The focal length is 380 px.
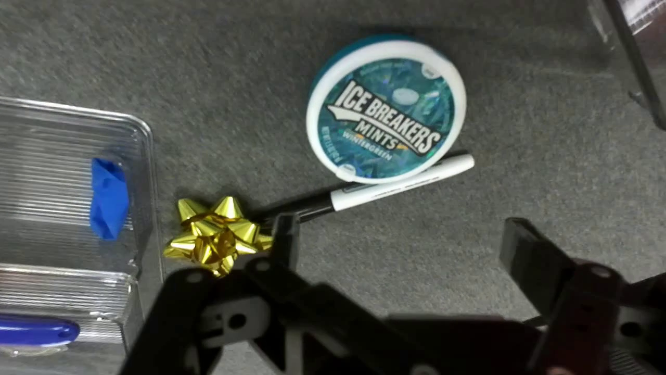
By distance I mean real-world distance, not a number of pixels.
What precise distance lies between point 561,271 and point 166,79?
185 millimetres

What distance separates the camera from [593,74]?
197 mm

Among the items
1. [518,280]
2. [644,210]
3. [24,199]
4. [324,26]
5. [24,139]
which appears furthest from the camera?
[644,210]

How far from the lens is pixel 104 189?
8.09 inches

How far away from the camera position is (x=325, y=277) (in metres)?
0.298

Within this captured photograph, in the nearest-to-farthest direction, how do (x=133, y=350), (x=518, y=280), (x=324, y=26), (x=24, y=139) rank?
(x=133, y=350) → (x=518, y=280) → (x=324, y=26) → (x=24, y=139)

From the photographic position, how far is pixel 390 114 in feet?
0.613

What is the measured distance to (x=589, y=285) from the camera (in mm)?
107

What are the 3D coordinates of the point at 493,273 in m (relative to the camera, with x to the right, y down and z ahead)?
(0.130, 0.069, 0.309)

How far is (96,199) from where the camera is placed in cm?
21.3

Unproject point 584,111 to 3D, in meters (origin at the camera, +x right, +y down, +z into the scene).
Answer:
(0.139, -0.043, 0.212)

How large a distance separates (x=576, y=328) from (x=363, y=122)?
0.421 ft

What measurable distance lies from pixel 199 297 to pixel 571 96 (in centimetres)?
20.9

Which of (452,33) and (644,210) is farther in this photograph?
(644,210)

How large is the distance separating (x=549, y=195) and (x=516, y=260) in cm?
12.9

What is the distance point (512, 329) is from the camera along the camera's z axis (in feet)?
0.306

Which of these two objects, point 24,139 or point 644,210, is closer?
point 24,139

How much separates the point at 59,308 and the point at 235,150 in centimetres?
14.6

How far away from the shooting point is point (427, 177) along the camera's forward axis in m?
0.224

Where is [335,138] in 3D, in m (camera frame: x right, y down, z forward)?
(0.001, -0.025, 0.193)

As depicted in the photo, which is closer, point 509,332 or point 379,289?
point 509,332

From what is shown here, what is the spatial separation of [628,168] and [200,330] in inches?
10.64

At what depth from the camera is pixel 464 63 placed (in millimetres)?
189
